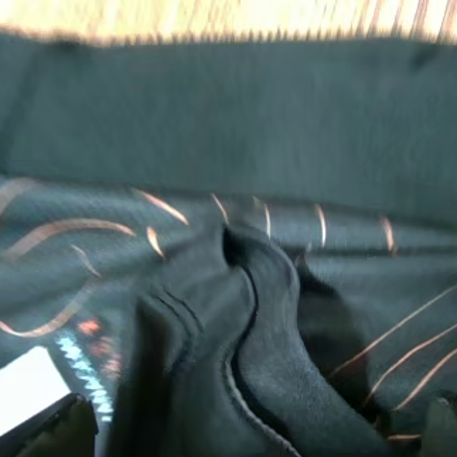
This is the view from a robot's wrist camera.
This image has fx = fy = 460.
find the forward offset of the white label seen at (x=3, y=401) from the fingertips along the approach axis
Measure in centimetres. 1.3 centimeters
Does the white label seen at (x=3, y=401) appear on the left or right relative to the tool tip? Left
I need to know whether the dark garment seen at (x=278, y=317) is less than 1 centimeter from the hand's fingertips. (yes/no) No
